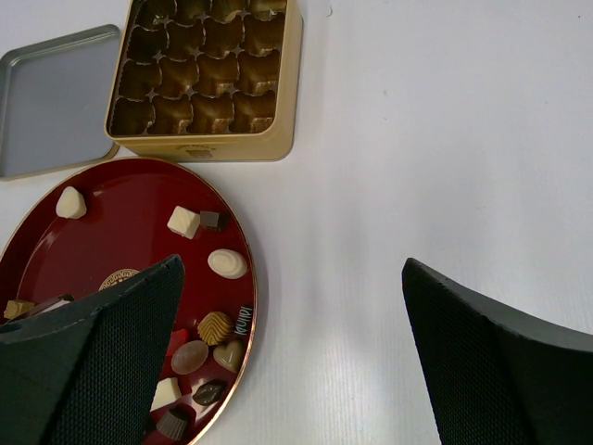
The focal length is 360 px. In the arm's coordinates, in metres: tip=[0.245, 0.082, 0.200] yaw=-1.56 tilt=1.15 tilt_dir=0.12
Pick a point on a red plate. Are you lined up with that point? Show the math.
Red plate: at (54, 257)
Where the gripper would land, going straight down: (346, 295)
Offset right in the picture ~ -0.323 m
Offset up in the picture ~ 0.044 m
Picture right, in the arm's axes = (cos(yaw), sin(yaw)) = (cos(-1.56), sin(-1.56)) = (0.011, -1.000)
Picture up, in the arm's axes = (-sin(yaw), cos(yaw)) = (1.000, 0.011)
Move = offset right * picture right + offset up * picture up = -0.323 * (0.011, -1.000) + 0.044 * (1.000, 0.011) = (0.040, 0.323) m
Goal = tip + move = (0.245, 0.082) + (0.040, 0.323) = (0.285, 0.405) m
Length of the move = sqrt(0.040**2 + 0.323**2) = 0.325 m
Lined up (within 0.02 m)? 0.325 >= 0.02, so no
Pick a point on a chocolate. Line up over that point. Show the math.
Chocolate: at (208, 393)
Where the gripper would land, going straight down: (346, 295)
Offset right in the picture ~ -0.122 m
Offset up in the picture ~ -0.085 m
Picture right, in the arm's axes = (cos(yaw), sin(yaw)) = (cos(-1.56), sin(-1.56)) = (0.011, -1.000)
Picture up, in the arm's axes = (-sin(yaw), cos(yaw)) = (1.000, 0.011)
Move = offset right * picture right + offset up * picture up = -0.122 * (0.011, -1.000) + (-0.085) * (1.000, 0.011) = (-0.086, 0.121) m
Goal = tip + move = (0.245, 0.082) + (-0.086, 0.121) = (0.159, 0.203) m
Length of the move = sqrt((-0.086)**2 + 0.121**2) = 0.148 m
Already lined up (within 0.02 m)? 0.148 >= 0.02, so no
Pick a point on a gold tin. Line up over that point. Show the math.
Gold tin: at (207, 79)
Where the gripper would land, going straight down: (346, 295)
Offset right in the picture ~ -0.135 m
Offset up in the picture ~ 0.222 m
Picture right, in the arm's axes = (cos(yaw), sin(yaw)) = (cos(-1.56), sin(-1.56)) = (0.011, -1.000)
Picture up, in the arm's axes = (-sin(yaw), cos(yaw)) = (1.000, 0.011)
Move = offset right * picture right + offset up * picture up = -0.135 * (0.011, -1.000) + 0.222 * (1.000, 0.011) = (0.221, 0.137) m
Goal = tip + move = (0.245, 0.082) + (0.221, 0.137) = (0.466, 0.219) m
Length of the move = sqrt(0.221**2 + 0.137**2) = 0.260 m
Already lined up (within 0.02 m)? 0.260 >= 0.02, so no
